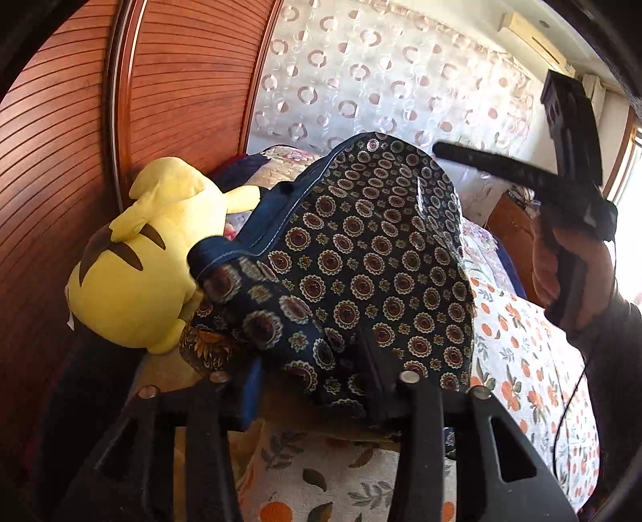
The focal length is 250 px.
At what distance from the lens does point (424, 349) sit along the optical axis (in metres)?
0.126

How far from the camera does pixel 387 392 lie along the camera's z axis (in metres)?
0.071

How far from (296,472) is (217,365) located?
85 millimetres

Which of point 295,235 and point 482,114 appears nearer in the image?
point 295,235

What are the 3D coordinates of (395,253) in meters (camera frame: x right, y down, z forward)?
(0.054, -0.011, 0.160)

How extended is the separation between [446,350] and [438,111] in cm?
192.5

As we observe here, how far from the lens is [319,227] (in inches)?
5.96

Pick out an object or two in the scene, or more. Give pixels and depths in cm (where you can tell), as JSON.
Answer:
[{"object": "yellow plush toy", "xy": [148, 257], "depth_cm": 29.5}, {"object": "orange-print bedsheet", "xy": [529, 361]}, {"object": "small navy garment", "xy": [361, 257], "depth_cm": 15.1}, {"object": "patterned curtain", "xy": [381, 84], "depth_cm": 133.1}]

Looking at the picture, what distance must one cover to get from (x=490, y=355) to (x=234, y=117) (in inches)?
38.92

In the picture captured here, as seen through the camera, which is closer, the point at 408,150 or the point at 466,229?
the point at 408,150

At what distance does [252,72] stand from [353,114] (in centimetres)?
104.5

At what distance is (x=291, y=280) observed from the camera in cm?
12.9

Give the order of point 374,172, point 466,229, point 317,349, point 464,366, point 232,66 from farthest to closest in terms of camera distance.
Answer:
point 466,229 > point 232,66 > point 374,172 > point 464,366 > point 317,349

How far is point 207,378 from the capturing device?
7.5 cm

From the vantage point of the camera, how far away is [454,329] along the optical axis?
137mm

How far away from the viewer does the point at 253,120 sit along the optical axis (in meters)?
1.625

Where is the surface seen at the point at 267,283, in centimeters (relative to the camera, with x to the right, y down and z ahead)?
(-2.0, 0.6, 10.4)

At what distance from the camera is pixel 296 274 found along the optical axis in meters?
0.132
